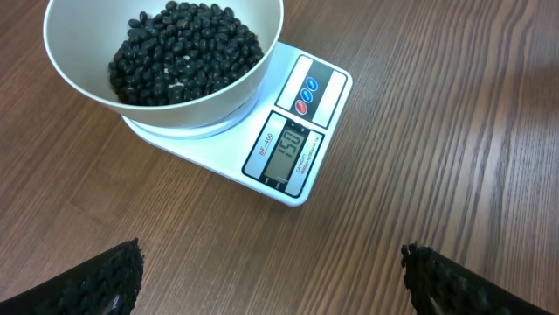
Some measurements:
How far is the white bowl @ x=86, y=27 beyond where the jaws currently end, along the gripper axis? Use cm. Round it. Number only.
18

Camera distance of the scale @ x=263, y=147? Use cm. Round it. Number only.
26

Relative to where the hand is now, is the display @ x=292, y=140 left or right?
right

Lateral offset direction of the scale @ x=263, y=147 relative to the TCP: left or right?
left

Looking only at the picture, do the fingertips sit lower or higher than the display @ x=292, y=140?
lower

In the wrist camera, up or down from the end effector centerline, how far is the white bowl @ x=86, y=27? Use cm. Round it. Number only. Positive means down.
-7

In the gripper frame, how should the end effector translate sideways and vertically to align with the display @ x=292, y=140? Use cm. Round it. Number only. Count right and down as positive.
(1, 3)

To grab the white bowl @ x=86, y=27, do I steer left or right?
left

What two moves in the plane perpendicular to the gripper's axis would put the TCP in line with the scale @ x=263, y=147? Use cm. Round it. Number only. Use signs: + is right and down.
(-2, 3)

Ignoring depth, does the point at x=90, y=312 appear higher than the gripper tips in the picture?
no

